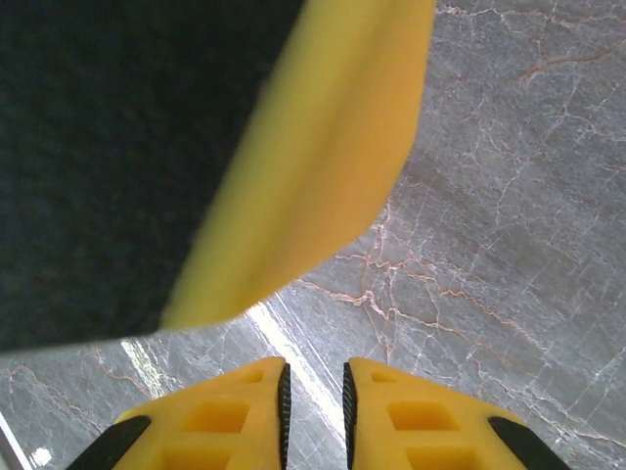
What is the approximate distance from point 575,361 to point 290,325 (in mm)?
113

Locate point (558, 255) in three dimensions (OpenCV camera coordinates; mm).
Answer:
(88, 9, 139)

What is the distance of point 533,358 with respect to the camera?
0.143 m

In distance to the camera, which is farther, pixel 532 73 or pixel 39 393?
pixel 39 393

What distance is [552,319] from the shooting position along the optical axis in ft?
0.460

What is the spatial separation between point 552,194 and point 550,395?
0.075 m

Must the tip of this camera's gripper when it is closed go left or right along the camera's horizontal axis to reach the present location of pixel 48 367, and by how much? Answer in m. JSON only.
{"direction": "left", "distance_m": 0.163}

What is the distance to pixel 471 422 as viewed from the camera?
0.062 metres

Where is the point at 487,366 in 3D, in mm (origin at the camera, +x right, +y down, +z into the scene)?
(67, 53, 148)

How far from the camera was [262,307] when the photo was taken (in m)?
0.179

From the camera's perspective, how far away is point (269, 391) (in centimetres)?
7.3

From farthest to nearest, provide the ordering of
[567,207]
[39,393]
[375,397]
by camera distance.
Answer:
[39,393] → [567,207] → [375,397]

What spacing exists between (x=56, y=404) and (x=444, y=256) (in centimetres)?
24.1

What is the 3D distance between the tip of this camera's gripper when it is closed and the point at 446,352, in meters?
0.080

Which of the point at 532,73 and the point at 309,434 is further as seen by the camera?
the point at 309,434

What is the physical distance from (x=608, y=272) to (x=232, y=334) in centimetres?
15.7

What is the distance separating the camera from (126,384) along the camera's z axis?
0.209 m

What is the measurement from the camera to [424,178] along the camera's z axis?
0.501 feet

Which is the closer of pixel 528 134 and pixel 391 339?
pixel 528 134

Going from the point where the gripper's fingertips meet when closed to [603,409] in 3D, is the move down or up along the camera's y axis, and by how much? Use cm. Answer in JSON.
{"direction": "down", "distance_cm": 2.9}

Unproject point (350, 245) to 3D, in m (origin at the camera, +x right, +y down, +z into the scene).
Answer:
(0.014, 0.006, 0.164)

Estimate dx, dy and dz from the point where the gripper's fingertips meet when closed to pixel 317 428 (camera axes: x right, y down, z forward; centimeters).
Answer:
(0.0, 5.4, 8.0)

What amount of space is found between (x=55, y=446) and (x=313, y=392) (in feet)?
0.581

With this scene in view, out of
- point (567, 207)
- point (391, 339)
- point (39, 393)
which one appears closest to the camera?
point (567, 207)

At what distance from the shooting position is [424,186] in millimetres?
153

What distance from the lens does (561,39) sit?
0.135 m
